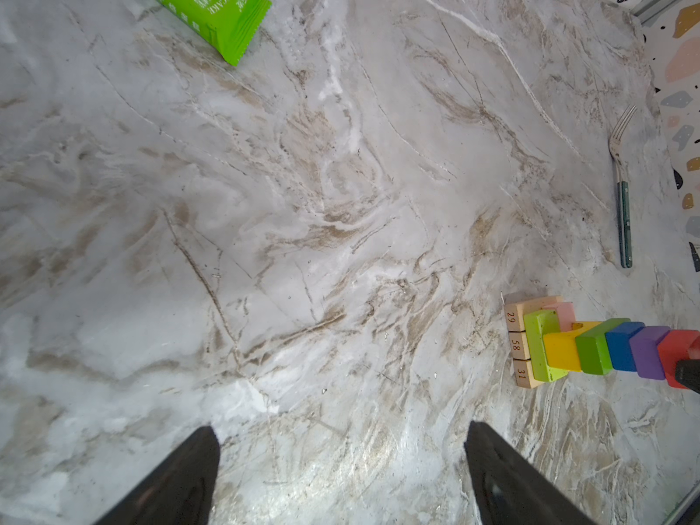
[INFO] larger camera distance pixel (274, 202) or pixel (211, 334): pixel (274, 202)
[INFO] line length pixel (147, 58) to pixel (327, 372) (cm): 23
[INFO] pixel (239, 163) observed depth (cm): 21
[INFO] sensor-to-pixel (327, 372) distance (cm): 22
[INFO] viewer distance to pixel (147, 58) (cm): 20
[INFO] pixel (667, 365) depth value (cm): 21
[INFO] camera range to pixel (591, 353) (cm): 24
